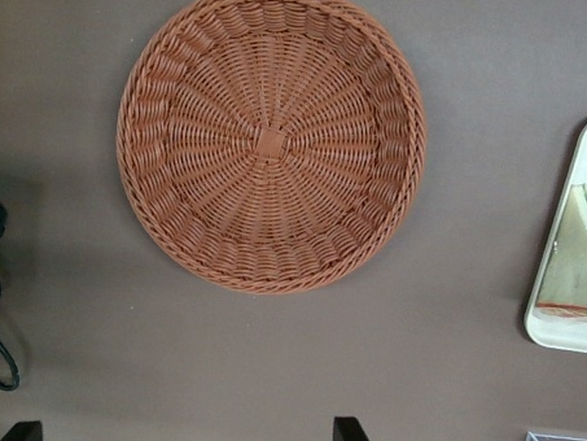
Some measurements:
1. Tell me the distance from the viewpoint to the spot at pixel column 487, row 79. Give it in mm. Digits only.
528
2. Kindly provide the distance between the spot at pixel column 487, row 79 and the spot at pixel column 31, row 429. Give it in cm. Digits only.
52.1
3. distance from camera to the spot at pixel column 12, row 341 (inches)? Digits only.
22.3
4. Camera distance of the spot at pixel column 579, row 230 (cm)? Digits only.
53.0
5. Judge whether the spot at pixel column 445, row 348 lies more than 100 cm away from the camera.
no
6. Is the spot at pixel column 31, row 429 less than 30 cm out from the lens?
yes
